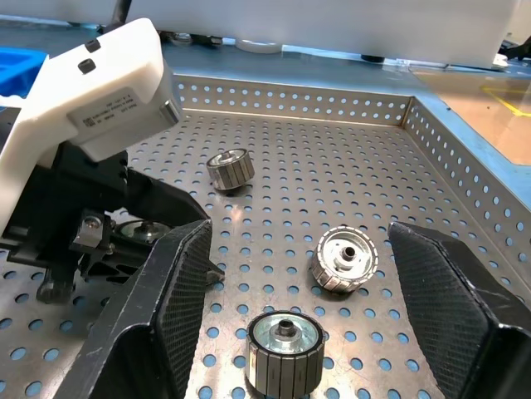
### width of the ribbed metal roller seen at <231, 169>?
34 mm.

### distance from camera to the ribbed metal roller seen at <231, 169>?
252 mm.

